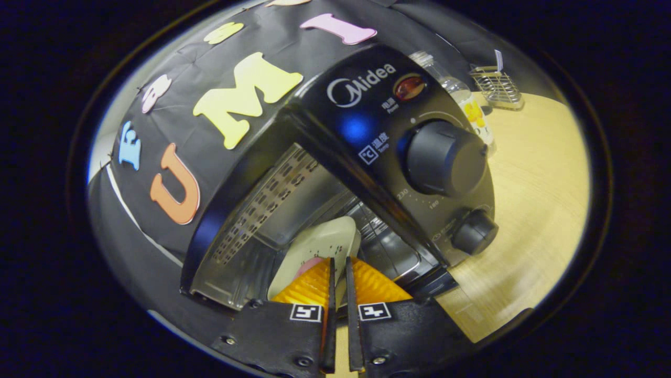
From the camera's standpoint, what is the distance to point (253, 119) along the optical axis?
405mm

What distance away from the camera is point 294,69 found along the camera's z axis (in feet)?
1.135

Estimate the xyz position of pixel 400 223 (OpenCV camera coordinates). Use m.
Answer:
(0.031, 0.017, 0.076)

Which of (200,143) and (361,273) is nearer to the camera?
(361,273)

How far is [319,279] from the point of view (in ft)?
0.315

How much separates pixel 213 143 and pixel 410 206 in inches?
22.43

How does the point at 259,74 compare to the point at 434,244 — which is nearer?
the point at 434,244

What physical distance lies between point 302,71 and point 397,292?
54.6 cm

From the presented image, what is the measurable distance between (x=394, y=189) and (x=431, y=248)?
5.6cm

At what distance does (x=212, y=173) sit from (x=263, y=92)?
0.326 m

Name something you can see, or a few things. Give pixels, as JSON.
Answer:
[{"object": "wire holder", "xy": [495, 84]}, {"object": "tray", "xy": [319, 244]}, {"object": "bottle", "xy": [472, 110]}]

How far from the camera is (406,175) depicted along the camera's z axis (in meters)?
0.065

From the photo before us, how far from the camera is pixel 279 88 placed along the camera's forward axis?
0.372m

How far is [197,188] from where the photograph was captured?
0.443 metres

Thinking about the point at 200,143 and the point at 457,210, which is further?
the point at 200,143

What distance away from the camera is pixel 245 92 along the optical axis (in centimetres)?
36.4

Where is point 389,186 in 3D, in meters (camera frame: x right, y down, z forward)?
(0.021, -0.003, 0.066)

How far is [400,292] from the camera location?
7.6cm
